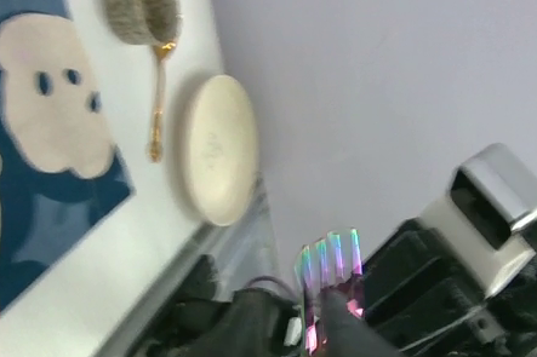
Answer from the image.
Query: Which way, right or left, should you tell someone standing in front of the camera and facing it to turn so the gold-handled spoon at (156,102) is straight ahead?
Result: Right
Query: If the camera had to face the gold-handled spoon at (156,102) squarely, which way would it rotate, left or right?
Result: Left
